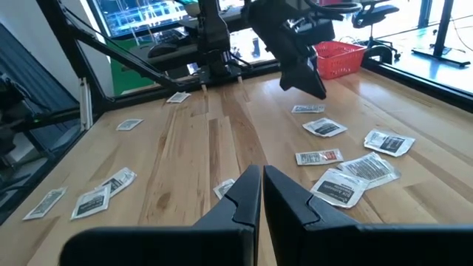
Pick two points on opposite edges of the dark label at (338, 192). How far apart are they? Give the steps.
Real size ≈ 3.6 cm
Endpoints: (320, 184), (350, 197)
Apparent size = √((350 - 320)² + (197 - 184)²) = 33 px
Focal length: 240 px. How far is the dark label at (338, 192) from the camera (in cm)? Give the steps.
Distance from the camera = focal length × real size / apparent size = 240 × 3.6 / 33 = 26.2 cm
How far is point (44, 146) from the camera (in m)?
2.508
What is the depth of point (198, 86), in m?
0.705
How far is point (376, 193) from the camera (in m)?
0.268
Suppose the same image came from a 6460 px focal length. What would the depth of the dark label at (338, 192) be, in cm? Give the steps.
Distance from the camera = focal length × real size / apparent size = 6460 × 3.6 / 33 = 704.7 cm
